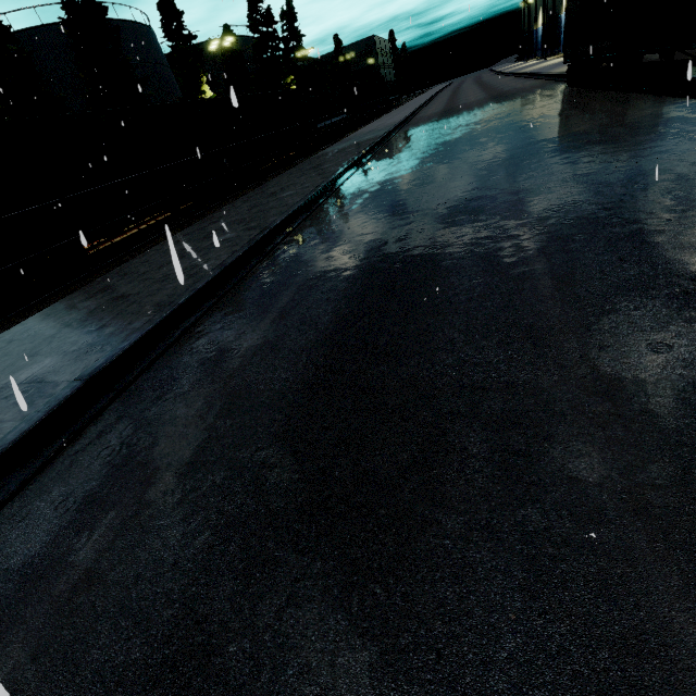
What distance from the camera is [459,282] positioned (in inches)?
184

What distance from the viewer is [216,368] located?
4586 mm

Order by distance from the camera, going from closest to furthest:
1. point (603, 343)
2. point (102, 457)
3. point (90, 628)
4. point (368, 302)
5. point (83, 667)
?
point (83, 667)
point (90, 628)
point (603, 343)
point (102, 457)
point (368, 302)

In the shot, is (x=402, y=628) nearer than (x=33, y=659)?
Yes

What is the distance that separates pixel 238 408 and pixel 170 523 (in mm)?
1256

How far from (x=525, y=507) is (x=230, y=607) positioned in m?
1.93

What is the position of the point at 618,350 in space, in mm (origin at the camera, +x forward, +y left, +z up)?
(2965, -2302, -23)

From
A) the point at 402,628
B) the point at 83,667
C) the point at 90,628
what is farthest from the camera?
the point at 90,628

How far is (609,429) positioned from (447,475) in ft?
3.82

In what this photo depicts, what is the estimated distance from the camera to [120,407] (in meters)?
4.45

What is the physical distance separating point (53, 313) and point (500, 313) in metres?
9.69

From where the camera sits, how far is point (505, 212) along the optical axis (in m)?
6.32

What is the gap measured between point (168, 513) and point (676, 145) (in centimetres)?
1024

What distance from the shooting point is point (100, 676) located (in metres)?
2.03

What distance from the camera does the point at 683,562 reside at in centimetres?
174

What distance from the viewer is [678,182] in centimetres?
537

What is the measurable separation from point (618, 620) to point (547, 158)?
32.1 ft

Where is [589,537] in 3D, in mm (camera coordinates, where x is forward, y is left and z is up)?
(1932, -1343, -1053)

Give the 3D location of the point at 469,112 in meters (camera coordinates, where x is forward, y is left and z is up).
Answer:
(22.59, -7.87, 15.29)

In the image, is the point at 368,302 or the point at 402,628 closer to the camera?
the point at 402,628

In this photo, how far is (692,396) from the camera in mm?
2445

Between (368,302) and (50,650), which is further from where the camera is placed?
(368,302)

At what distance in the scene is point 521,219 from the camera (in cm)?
587
